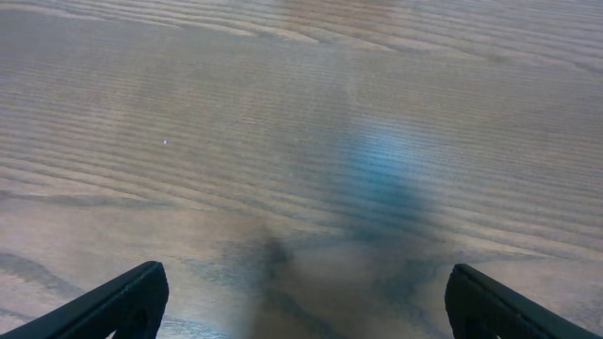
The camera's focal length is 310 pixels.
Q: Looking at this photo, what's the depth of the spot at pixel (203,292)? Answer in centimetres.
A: Estimated at 18.5 cm.
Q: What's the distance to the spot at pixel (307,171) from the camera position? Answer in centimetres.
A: Its depth is about 22.5 cm.
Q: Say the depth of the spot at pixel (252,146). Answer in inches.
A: Close to 9.3 in.
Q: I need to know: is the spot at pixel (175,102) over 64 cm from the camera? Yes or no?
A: no
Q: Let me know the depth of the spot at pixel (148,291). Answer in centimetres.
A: I'd estimate 8.6 cm.
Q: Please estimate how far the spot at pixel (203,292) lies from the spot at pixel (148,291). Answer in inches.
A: Somewhere around 4.2 in.
